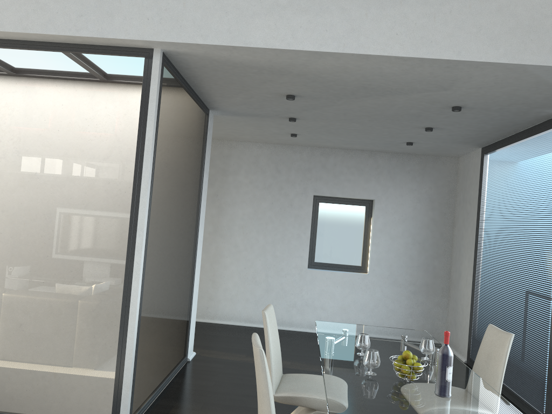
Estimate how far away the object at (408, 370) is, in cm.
264.5
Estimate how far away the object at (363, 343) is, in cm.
311.5
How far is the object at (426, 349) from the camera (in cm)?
313.8
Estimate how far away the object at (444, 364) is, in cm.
244.7
